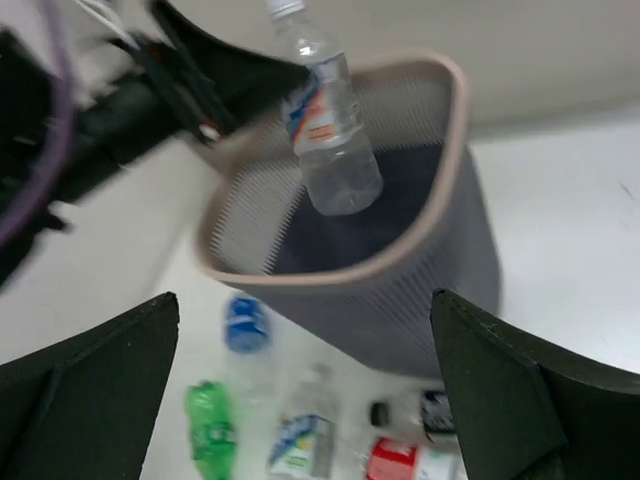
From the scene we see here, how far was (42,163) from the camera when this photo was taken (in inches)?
11.54

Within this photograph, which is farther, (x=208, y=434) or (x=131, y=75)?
(x=208, y=434)

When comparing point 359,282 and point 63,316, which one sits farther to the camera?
point 63,316

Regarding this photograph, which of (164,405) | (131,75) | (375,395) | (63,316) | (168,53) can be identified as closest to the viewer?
(168,53)

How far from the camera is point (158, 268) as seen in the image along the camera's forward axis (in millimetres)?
954

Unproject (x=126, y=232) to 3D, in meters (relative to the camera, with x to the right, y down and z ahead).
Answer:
(-0.405, -0.016, 0.905)

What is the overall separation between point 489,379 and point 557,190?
577mm

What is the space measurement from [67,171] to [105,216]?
621mm

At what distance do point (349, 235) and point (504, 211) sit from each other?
223mm

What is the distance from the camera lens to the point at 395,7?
615mm

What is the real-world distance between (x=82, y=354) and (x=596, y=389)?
0.313ft

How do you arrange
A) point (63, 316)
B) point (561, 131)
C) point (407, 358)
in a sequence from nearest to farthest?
point (407, 358), point (561, 131), point (63, 316)

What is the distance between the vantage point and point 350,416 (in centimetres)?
55.4

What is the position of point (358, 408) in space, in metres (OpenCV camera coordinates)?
(0.049, 0.216, 0.554)

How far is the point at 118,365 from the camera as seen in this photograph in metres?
0.103

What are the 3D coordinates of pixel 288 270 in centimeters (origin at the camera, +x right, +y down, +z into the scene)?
(-3.7, 3.6, 50.6)

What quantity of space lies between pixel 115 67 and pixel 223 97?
2.521ft

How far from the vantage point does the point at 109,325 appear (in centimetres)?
11.0

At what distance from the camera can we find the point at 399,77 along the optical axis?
0.421m

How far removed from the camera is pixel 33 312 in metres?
0.756

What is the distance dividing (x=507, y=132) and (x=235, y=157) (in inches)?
17.94

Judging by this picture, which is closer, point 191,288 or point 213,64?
point 213,64

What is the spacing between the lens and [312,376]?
606 millimetres
